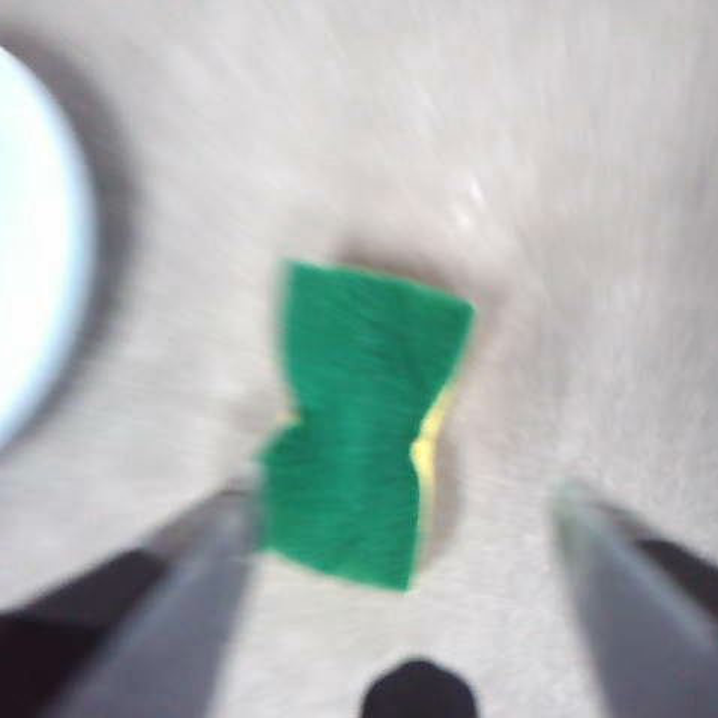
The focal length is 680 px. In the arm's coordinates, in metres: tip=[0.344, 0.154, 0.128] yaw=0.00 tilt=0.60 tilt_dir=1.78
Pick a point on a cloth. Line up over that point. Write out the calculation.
Cloth: pixel (359, 419)
Spot straight below the gripper: (449, 494)
Error right in the picture ≈ -0.027 m
Error up in the picture ≈ 0.022 m
Picture right, in the arm's axes = (cos(yaw), sin(yaw)) = (cos(0.00), sin(0.00)) = (1.000, 0.000)
Picture up, in the arm's axes = (-sin(yaw), cos(yaw)) = (0.000, 1.000)
Move = error right × picture right + error up × picture up = -0.027 × (1.000, 0.000) + 0.022 × (0.000, 1.000) = (-0.027, 0.022) m
New position = tip + move = (0.344, 0.154) + (-0.027, 0.022) = (0.317, 0.176) m
Length of the move = √((-0.027)² + 0.022²) = 0.035 m
Lined up before moving (within 0.02 m)? 0.035 ≥ 0.02, so no
